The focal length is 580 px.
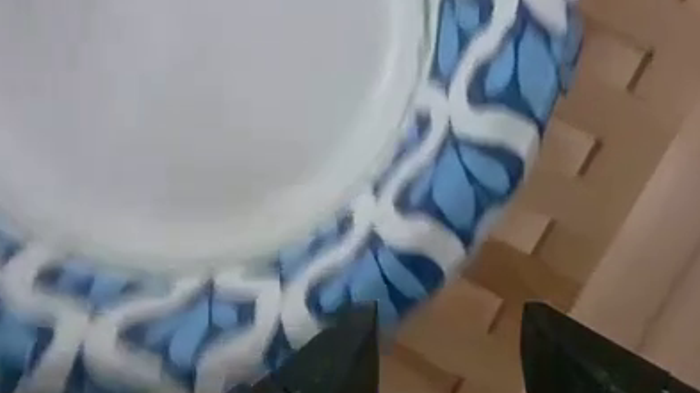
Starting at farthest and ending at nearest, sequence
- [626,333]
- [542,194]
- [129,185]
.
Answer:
1. [626,333]
2. [542,194]
3. [129,185]

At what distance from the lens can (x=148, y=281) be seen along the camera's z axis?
0.405 ft

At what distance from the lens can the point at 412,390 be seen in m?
0.170

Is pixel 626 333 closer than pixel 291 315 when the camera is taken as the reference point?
No

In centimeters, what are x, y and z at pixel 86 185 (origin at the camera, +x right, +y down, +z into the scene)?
(-6.1, -0.2, 14.0)

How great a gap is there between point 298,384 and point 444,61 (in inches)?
2.98

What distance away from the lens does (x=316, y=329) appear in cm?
10.9

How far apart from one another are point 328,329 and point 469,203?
1.44 inches

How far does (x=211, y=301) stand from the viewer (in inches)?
4.60

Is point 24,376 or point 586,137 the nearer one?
point 24,376

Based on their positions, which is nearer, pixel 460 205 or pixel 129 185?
pixel 460 205

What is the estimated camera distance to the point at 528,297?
162 millimetres

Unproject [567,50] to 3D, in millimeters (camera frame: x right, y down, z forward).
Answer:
(42, -28, 110)

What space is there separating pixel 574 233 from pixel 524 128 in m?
0.064

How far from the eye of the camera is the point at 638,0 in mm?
152

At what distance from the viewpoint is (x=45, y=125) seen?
145 millimetres

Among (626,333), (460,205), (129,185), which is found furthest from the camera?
(626,333)

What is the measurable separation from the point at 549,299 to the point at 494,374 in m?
0.028

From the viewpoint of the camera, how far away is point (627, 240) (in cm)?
31.3

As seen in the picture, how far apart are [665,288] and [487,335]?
20.0cm

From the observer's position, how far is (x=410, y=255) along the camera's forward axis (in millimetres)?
108

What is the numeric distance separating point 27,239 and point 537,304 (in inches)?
4.28

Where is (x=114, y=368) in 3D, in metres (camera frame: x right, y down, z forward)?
(-0.044, 0.033, 0.111)
